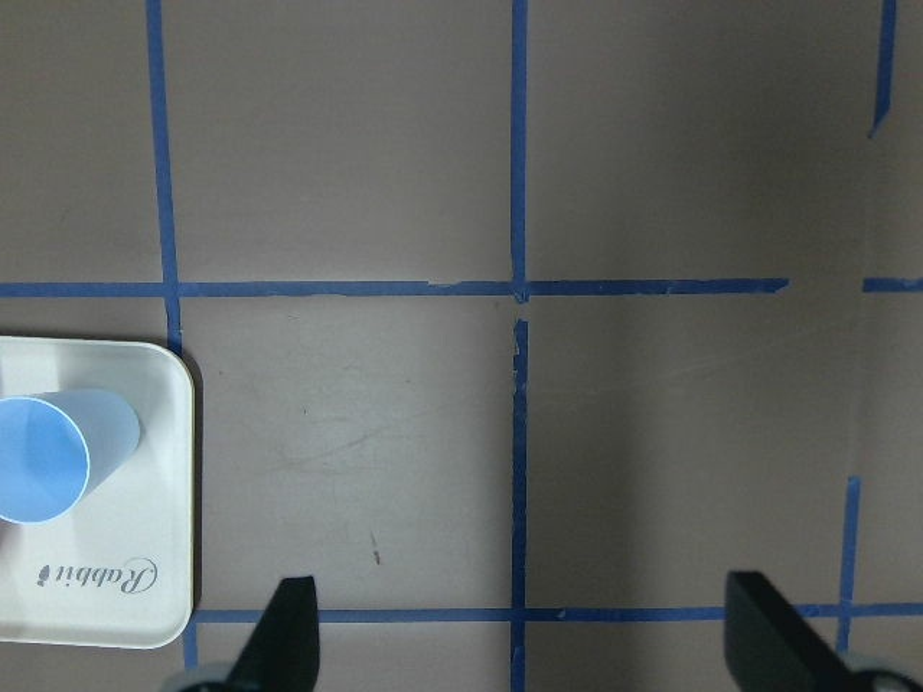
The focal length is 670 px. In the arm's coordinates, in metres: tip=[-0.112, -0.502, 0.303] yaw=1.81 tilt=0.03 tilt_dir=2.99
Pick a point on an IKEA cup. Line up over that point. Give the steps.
IKEA cup: pixel (72, 460)
Where the gripper would land: (481, 394)
Error right in the image ≈ -0.280 m
Error up in the image ≈ -0.037 m
Image right, in the arm's axes = (cos(yaw), sin(yaw)) = (cos(1.81), sin(1.81)) = (-0.237, 0.972)
Image up, in the arm's axes = (-sin(yaw), cos(yaw)) = (-0.972, -0.237)
Move = error right * image right + error up * image up = -0.280 * (-0.237, 0.972) + (-0.037) * (-0.972, -0.237) = (0.102, -0.263) m
Target = tip + move = (-0.112, -0.502) + (0.102, -0.263) = (-0.010, -0.765) m
Length of the move = sqrt(0.102^2 + (-0.263)^2) = 0.282 m
Lined up already (within 0.02 m)? 0.282 >= 0.02, so no
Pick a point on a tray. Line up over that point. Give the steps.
Tray: pixel (101, 575)
Where the gripper would land: (481, 394)
Error right in the image ≈ -0.277 m
Error up in the image ≈ -0.127 m
Image right, in the arm's axes = (cos(yaw), sin(yaw)) = (cos(1.81), sin(1.81)) = (-0.237, 0.972)
Image up, in the arm's axes = (-sin(yaw), cos(yaw)) = (-0.972, -0.237)
Move = error right * image right + error up * image up = -0.277 * (-0.237, 0.972) + (-0.127) * (-0.972, -0.237) = (0.189, -0.239) m
Target = tip + move = (-0.112, -0.502) + (0.189, -0.239) = (0.077, -0.741) m
Length of the move = sqrt(0.189^2 + (-0.239)^2) = 0.305 m
Lined up already (within 0.02 m)? 0.305 >= 0.02, so no
